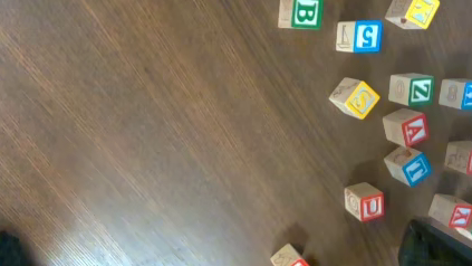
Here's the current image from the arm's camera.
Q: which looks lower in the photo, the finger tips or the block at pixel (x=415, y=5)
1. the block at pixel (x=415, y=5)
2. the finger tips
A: 2.
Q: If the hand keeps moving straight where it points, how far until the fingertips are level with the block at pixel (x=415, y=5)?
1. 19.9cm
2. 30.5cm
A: 2.
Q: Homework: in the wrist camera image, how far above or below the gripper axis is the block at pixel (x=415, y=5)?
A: 1.9cm up
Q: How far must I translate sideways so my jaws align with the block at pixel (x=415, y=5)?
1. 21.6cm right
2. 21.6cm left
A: 1.
